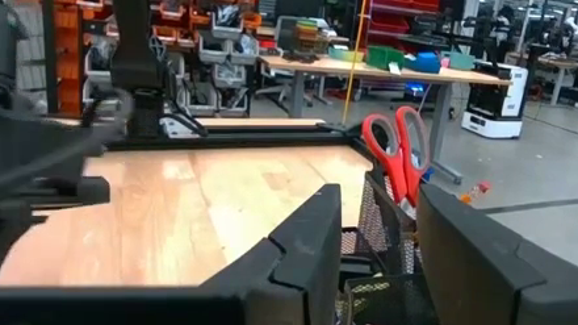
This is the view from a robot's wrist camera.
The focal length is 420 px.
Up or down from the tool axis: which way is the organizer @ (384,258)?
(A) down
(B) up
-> A
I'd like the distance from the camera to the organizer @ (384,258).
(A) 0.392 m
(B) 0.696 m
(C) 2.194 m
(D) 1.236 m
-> A
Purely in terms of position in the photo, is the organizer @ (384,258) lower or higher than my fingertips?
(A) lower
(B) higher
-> A
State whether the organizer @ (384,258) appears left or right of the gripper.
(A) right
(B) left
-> A
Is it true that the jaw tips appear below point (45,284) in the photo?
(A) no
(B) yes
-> A
